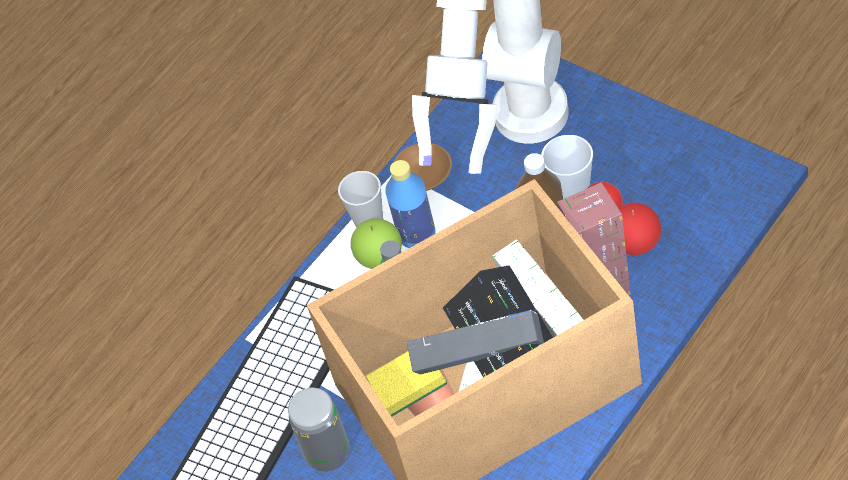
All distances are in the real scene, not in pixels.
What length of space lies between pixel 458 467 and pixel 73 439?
1.38 meters

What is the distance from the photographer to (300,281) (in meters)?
2.96

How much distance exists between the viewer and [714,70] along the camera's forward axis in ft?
13.54

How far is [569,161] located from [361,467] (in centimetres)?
60.4

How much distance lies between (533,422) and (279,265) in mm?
1400

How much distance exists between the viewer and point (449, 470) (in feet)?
8.74

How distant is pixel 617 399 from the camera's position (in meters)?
2.77

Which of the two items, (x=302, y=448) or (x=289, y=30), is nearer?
(x=302, y=448)

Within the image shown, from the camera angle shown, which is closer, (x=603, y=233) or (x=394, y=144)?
(x=603, y=233)

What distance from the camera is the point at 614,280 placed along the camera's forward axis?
103.22 inches

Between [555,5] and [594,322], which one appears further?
[555,5]

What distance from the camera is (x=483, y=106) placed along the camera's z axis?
265.5 cm

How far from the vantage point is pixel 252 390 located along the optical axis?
112.14 inches

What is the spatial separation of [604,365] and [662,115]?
21.72 inches

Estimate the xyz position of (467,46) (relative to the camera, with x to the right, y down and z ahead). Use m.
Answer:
(0.062, -0.274, 2.675)

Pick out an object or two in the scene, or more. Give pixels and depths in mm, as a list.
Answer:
- cup (569, 162): 2994 mm

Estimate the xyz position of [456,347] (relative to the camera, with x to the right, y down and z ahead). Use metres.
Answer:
(0.046, 0.151, 2.647)

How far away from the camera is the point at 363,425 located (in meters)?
2.78
